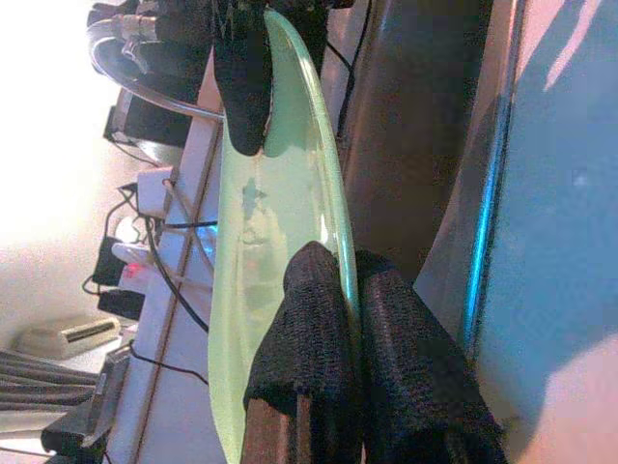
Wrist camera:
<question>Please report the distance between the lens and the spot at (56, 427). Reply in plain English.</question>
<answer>The spot at (56, 427) sits about 599 millimetres away.</answer>
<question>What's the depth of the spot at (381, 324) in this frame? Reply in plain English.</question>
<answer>Its depth is about 68 millimetres.</answer>
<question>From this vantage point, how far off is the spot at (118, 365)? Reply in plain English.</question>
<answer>Roughly 533 millimetres.</answer>
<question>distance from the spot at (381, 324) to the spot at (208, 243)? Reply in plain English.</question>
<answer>Close to 527 millimetres.</answer>
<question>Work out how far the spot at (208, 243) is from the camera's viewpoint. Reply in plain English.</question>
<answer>Approximately 569 millimetres.</answer>
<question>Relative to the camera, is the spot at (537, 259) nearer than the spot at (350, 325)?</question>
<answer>No</answer>
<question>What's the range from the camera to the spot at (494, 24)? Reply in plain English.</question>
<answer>Close to 169 millimetres.</answer>
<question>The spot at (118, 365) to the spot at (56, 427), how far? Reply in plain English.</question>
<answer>roughly 184 millimetres</answer>
